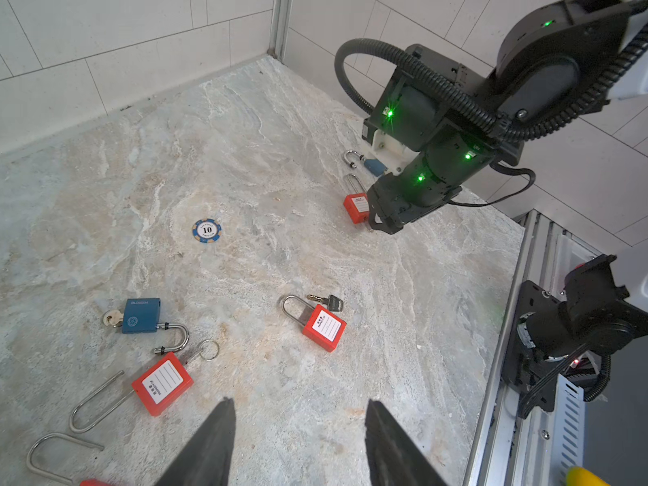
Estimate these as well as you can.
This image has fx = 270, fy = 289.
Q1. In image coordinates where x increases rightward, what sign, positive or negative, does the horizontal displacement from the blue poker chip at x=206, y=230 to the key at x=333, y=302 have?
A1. positive

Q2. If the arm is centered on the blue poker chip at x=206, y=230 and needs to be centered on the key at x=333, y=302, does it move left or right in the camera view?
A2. right

